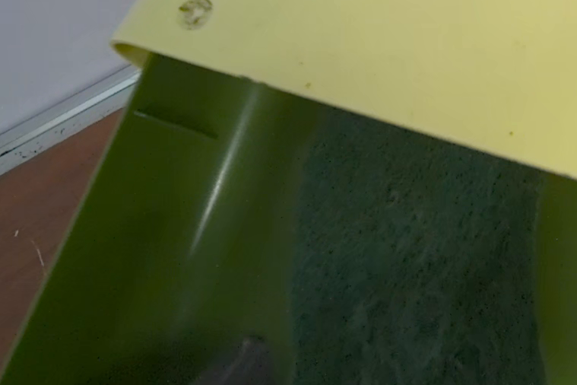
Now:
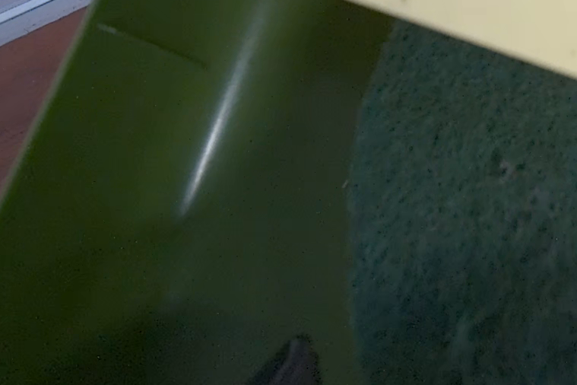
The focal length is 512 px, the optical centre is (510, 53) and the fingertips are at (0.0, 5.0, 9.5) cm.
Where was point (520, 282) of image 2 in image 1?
[402, 276]
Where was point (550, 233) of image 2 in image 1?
[423, 241]
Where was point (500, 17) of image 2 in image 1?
[367, 93]
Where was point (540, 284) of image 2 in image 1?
[415, 276]
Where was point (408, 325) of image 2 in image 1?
[325, 309]
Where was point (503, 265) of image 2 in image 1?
[391, 265]
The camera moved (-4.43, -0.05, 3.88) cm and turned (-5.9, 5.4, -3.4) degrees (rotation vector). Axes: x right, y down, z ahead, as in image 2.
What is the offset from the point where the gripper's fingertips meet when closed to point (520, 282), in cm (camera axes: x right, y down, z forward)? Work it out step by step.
Match in image 1: (402, 276)
Lens distortion: small
Without the rotation = (402, 276) rotated by (5.9, -5.4, 3.4) degrees = (344, 212)
Disparity in x = 344 - 520 = -176 px
Pixels from centre = 344 - 510 = -166 px
Depth = (focal length × move right - pixels from centre × move ahead) / disparity = (512 × (-4.43) - (-166) × 3.88) / (-176) = (-2268.16 - (-644.08)) / (-176) = -1624.08 / (-176) = 9.2 cm
Right of the camera ≈ 0.2 cm
Down from the camera ≈ 3.8 cm
Offset = (right, down, depth) - fingertips = (0.2, 3.8, 9.2) - (0.0, 5.0, 9.5) = (0.2, -1.2, -0.3) cm
Between the fingers? maybe
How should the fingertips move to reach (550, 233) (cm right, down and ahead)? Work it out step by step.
Match in image 1: (423, 241)
Lens distortion: small
Without the rotation = (423, 241) rotated by (5.9, -5.4, 3.4) degrees = (367, 180)
Disparity in x = 367 - 550 = -183 px
Pixels from centre = 367 - 510 = -143 px
Depth = (focal length × move right - pixels from centre × move ahead) / disparity = (512 × (-4.43) - (-143) × 3.88) / (-183) = (-2268.16 - (-554.84)) / (-183) = -1713.32 / (-183) = 9.4 cm
Right of the camera ≈ 0.7 cm
Down from the camera ≈ 3.1 cm
Offset = (right, down, depth) - fingertips = (0.7, 3.1, 9.4) - (0.0, 5.0, 9.5) = (0.7, -1.9, -0.1) cm
Between the fingers? no
